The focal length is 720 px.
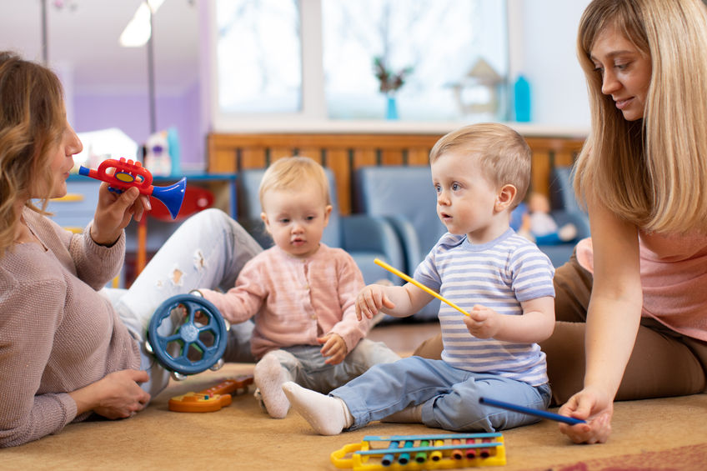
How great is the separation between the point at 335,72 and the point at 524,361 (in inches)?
114

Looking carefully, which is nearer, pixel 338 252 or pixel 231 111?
pixel 338 252

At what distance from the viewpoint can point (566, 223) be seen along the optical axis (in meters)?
3.21

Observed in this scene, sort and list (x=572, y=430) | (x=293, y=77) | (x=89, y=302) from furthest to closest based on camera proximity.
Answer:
(x=293, y=77)
(x=89, y=302)
(x=572, y=430)

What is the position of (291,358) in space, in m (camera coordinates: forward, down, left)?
(1.38, 0.24, 0.12)

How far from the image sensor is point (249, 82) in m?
3.63

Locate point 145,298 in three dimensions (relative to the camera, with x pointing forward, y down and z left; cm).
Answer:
(142, 12, 41)

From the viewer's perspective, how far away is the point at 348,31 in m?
3.84

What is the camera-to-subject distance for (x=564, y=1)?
3869 mm

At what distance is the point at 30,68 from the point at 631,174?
0.99 m

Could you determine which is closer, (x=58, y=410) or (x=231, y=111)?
(x=58, y=410)

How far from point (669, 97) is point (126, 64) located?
2.92 m

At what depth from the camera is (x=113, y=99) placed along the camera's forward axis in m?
3.42

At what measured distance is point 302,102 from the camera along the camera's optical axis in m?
3.70

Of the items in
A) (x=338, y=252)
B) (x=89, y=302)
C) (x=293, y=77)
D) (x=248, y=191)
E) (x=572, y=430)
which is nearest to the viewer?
(x=572, y=430)

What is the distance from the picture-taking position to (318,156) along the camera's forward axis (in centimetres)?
345

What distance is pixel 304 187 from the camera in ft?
4.79

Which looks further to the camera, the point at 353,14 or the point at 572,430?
the point at 353,14

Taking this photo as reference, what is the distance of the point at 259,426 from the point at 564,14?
3.30 meters

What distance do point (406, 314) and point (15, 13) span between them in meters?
2.96

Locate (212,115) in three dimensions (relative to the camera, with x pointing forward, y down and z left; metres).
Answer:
(3.46, -0.58, 0.68)

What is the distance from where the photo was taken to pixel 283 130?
11.2 feet

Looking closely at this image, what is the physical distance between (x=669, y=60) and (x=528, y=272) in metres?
0.38
